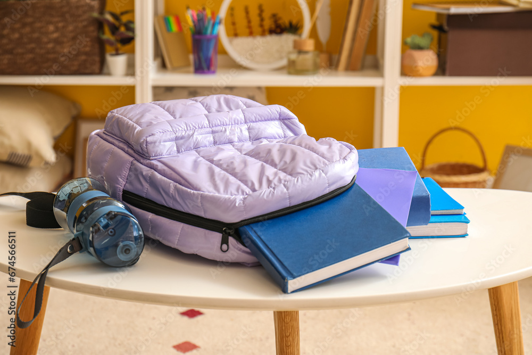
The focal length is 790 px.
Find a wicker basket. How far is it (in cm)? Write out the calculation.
Location: (456, 168)
Endpoints: (421, 159), (489, 176)
Size in the image = sqrt((489 - 421)^2 + (176 - 159)^2) = 70 px
Physical size: about 19.5 cm
Depth = focal length * physical size / size in the image = 790 * 19.5 / 70 = 220.1 cm
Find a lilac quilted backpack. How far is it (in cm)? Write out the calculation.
Location: (215, 169)
Endpoints: (87, 165), (355, 173)
Size in the image = sqrt((355 - 87)^2 + (173 - 165)^2) = 268 px
Physical size: about 36.0 cm
Depth = focal length * physical size / size in the image = 790 * 36.0 / 268 = 106.1 cm
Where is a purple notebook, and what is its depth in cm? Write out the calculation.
Location: (389, 193)
Endpoints: (382, 168), (398, 264)
Size in the image = sqrt((398 - 382)^2 + (264 - 168)^2) = 97 px
Physical size: about 13.5 cm
Depth = focal length * physical size / size in the image = 790 * 13.5 / 97 = 109.9 cm
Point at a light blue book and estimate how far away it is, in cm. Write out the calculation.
Location: (441, 227)
Endpoints: (409, 231), (468, 222)
Size in the image = sqrt((468 - 409)^2 + (231 - 222)^2) = 60 px
Physical size: about 8.4 cm
Depth = focal length * physical size / size in the image = 790 * 8.4 / 60 = 110.6 cm
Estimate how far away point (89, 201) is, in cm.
100.9
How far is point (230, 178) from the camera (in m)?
1.02
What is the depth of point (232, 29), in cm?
233.7
